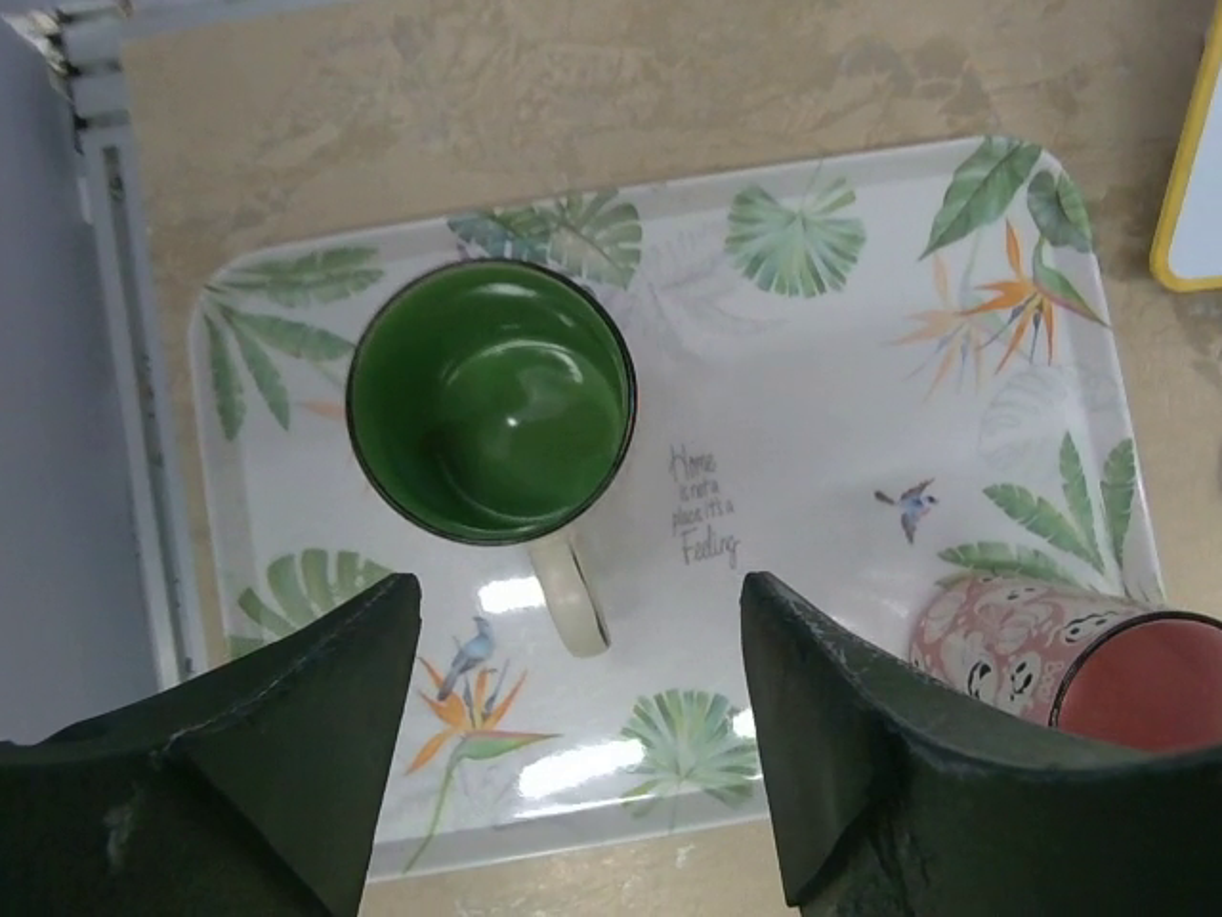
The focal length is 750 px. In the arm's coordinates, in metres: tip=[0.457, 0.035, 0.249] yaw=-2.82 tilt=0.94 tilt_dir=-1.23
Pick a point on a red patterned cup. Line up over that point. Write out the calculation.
Red patterned cup: at (1075, 660)
Going straight down, the gripper lands at: (605, 566)
Gap right in the picture ≈ 0.161 m
Gap up in the picture ≈ -0.028 m
Picture right, in the arm's axes = (cos(yaw), sin(yaw)) = (cos(-2.82), sin(-2.82)) = (-0.949, -0.316)
Picture up, in the arm's axes = (-sin(yaw), cos(yaw)) = (0.316, -0.949)
Move = gap right × picture right + gap up × picture up = 0.161 × (-0.949, -0.316) + (-0.028) × (0.316, -0.949) = (-0.162, -0.024) m
New position = tip + move = (0.457, 0.035) + (-0.162, -0.024) = (0.295, 0.011) m
Length of the move = √((-0.162)² + (-0.024)²) = 0.164 m
Already lined up (within 0.02 m)? 0.164 ≥ 0.02, so no
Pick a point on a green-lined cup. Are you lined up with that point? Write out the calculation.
Green-lined cup: at (489, 377)
Going straight down, the gripper lands at: (605, 566)
Gap right in the picture ≈ -0.055 m
Gap up in the picture ≈ 0.090 m
Picture right, in the arm's axes = (cos(yaw), sin(yaw)) = (cos(-2.82), sin(-2.82)) = (-0.949, -0.316)
Picture up, in the arm's axes = (-sin(yaw), cos(yaw)) = (0.316, -0.949)
Move = gap right × picture right + gap up × picture up = -0.055 × (-0.949, -0.316) + 0.090 × (0.316, -0.949) = (0.081, -0.068) m
New position = tip + move = (0.457, 0.035) + (0.081, -0.068) = (0.538, -0.033) m
Length of the move = √(0.081² + (-0.068)²) = 0.106 m
Lined up (within 0.02 m)? 0.106 ≥ 0.02, so no
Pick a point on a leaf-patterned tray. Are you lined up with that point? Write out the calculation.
Leaf-patterned tray: at (884, 411)
Going straight down, the gripper lands at: (605, 566)
Gap right in the picture ≈ 0.139 m
Gap up in the picture ≈ 0.077 m
Picture right, in the arm's axes = (cos(yaw), sin(yaw)) = (cos(-2.82), sin(-2.82)) = (-0.949, -0.316)
Picture up, in the arm's axes = (-sin(yaw), cos(yaw)) = (0.316, -0.949)
Move = gap right × picture right + gap up × picture up = 0.139 × (-0.949, -0.316) + 0.077 × (0.316, -0.949) = (-0.108, -0.117) m
New position = tip + move = (0.457, 0.035) + (-0.108, -0.117) = (0.349, -0.082) m
Length of the move = √((-0.108)² + (-0.117)²) = 0.159 m
Lined up (within 0.02 m)? 0.159 ≥ 0.02, so no
